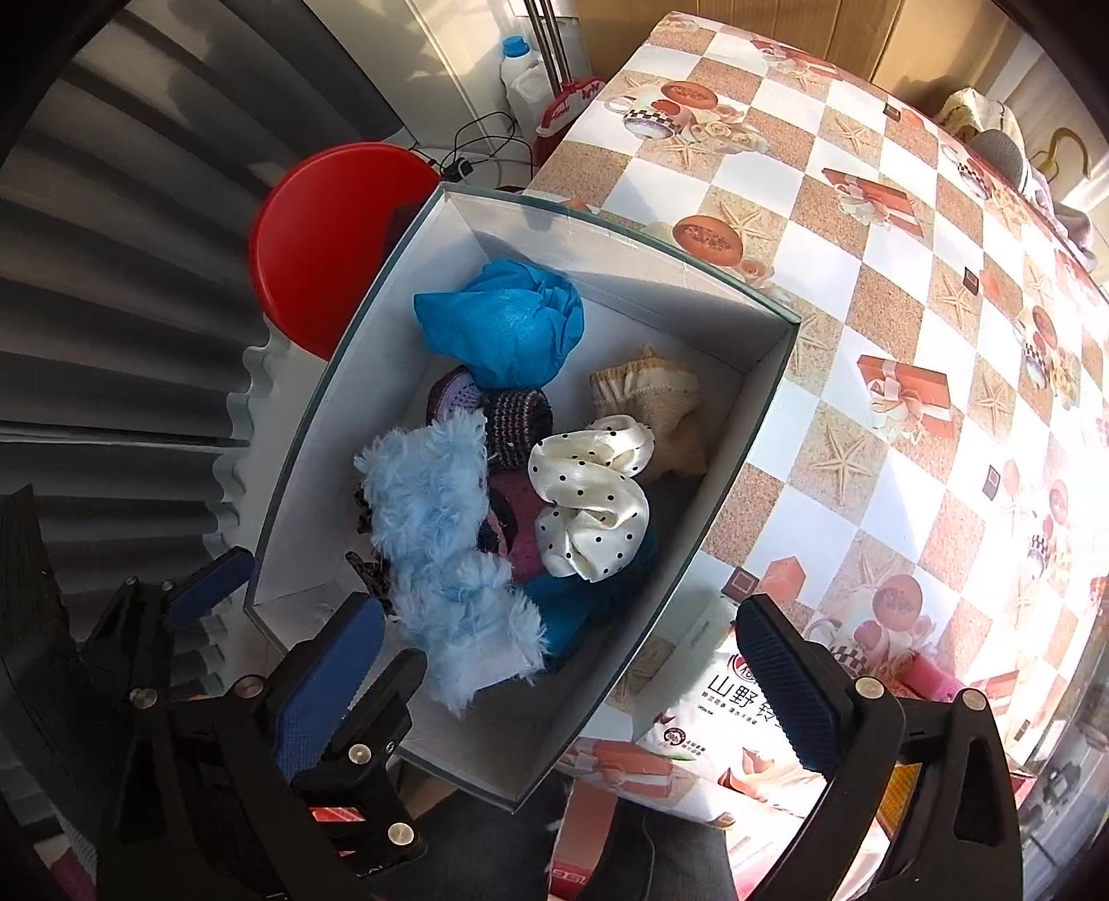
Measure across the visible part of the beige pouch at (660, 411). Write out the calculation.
Physical size ≈ 6.0 cm
Endpoints: (594, 417), (699, 408)
Apparent size = √((699 - 594)² + (417 - 408)²) = 105 px
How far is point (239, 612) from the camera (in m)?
1.038
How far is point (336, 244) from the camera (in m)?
0.454
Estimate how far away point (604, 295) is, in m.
0.256
